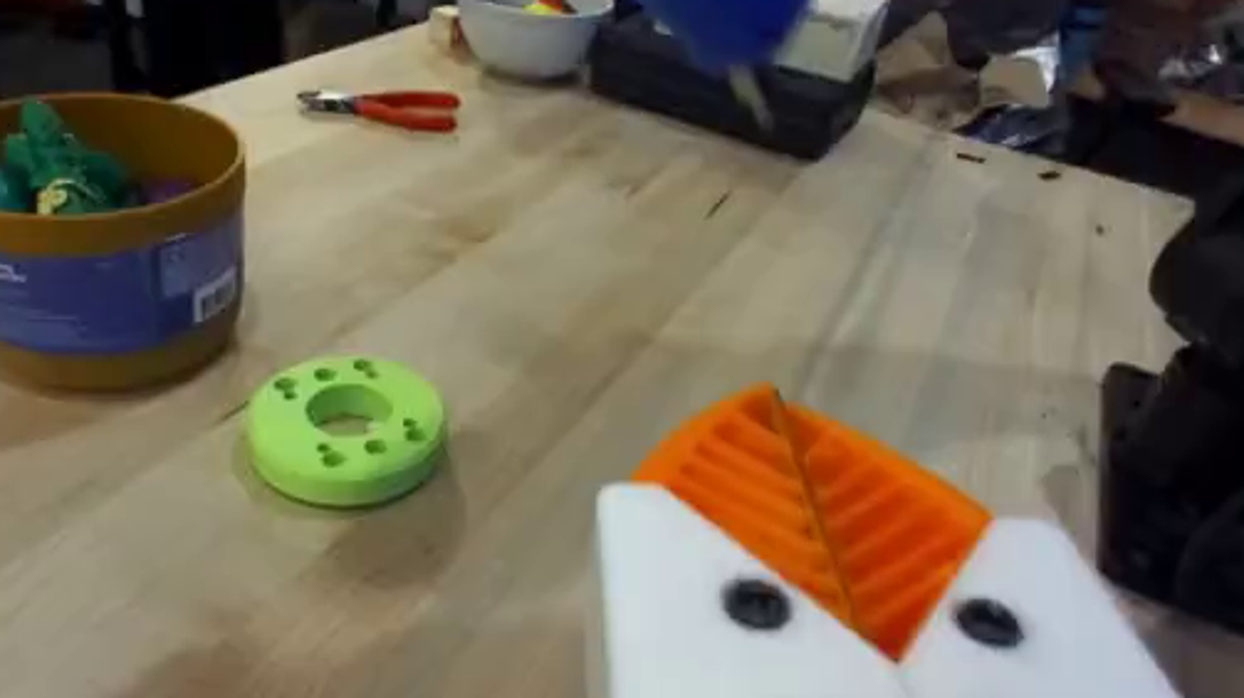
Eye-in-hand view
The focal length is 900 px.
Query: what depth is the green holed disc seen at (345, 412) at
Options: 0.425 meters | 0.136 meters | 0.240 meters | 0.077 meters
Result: 0.425 meters
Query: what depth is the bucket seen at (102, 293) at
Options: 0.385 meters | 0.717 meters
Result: 0.385 meters
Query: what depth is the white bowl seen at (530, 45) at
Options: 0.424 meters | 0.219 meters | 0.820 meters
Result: 0.820 meters
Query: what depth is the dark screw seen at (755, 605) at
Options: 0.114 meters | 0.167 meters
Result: 0.114 meters
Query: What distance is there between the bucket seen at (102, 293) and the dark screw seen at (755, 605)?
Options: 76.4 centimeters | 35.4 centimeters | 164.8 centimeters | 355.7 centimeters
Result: 35.4 centimeters
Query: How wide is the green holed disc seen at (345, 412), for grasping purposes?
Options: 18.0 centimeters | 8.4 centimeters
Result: 8.4 centimeters
